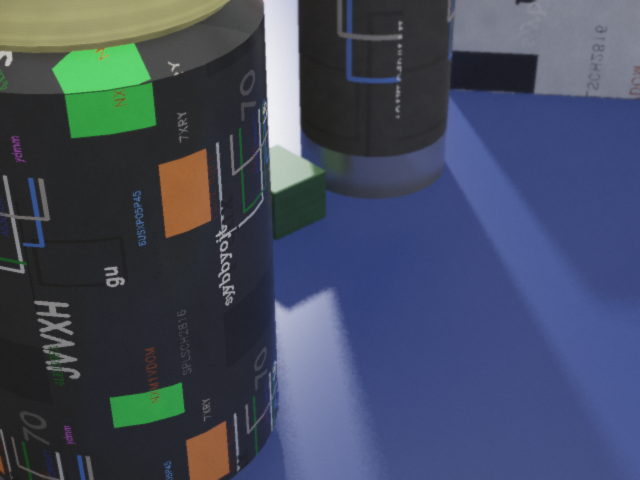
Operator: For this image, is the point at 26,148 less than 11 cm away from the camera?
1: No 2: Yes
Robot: 1
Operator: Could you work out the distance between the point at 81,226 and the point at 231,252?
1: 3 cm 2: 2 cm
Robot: 1
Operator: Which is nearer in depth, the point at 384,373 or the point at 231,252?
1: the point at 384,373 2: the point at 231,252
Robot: 2
